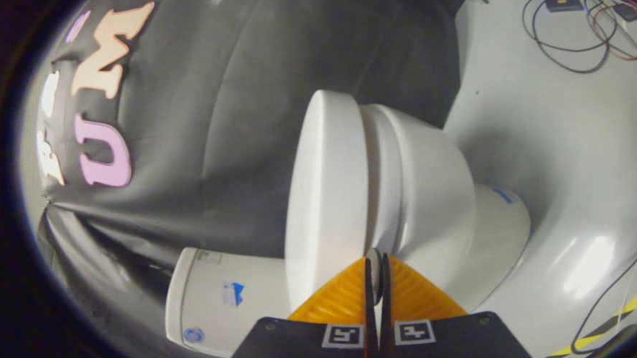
**How far away from the viewer does the glossy white floor located at column 555, row 139 sit? Report lengths in millimetres. Answer in a sentence.**
The z-distance from the camera to the glossy white floor located at column 555, row 139 is 281 mm.

**Which is closer to the camera if you compare the spot at column 544, row 154 and the spot at column 570, row 157? Answer in a sentence.**
In the comparison between the spot at column 544, row 154 and the spot at column 570, row 157, the closer to the camera is the spot at column 570, row 157.

**Compare the depth of the spot at column 551, row 78 and the spot at column 219, row 119. Which is farther? Answer in a sentence.**
Of the spot at column 551, row 78 and the spot at column 219, row 119, the one with the larger depth is the spot at column 219, row 119.

